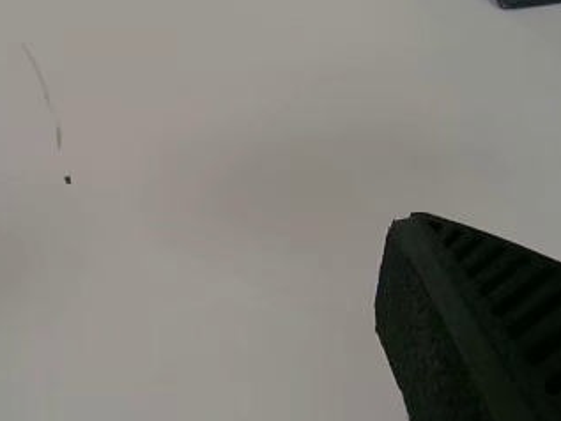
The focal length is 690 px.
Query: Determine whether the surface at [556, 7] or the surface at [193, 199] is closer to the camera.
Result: surface at [193, 199]
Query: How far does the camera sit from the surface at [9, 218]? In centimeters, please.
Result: 41.7
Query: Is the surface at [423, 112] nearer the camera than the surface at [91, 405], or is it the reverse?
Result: surface at [91, 405]
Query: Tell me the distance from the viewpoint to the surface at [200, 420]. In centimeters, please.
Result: 38.2
